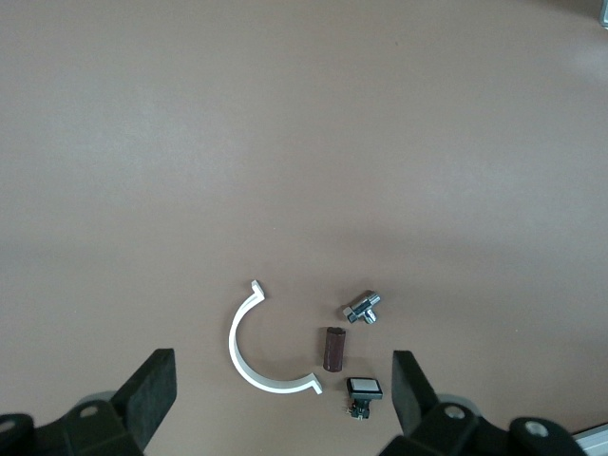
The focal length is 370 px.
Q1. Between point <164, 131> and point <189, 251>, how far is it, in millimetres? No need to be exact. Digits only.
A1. 174

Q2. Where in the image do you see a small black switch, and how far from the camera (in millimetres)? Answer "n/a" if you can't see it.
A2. <364, 389>, 560 mm

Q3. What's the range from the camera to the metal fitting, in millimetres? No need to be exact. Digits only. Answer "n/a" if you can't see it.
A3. 553

